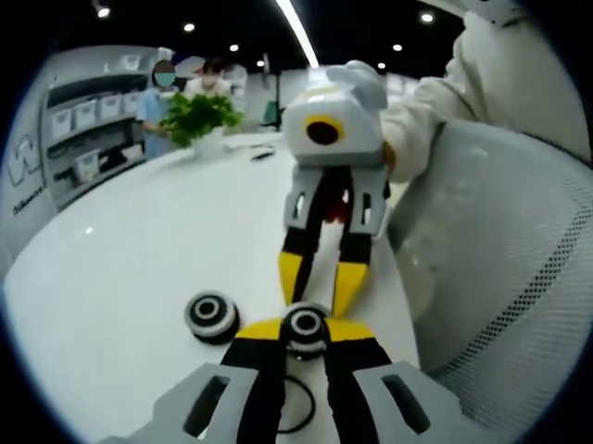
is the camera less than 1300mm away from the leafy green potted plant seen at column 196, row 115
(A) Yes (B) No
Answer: (A)
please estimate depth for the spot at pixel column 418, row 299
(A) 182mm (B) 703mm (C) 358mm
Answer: (A)
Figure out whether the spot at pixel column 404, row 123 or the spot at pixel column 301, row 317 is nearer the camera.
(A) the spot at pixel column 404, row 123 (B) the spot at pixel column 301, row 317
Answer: (B)
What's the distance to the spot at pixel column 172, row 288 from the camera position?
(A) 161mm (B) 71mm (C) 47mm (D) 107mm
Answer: (A)
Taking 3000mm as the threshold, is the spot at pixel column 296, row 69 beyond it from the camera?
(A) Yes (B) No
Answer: (A)
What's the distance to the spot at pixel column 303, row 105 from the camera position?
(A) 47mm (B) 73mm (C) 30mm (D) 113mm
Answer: (D)
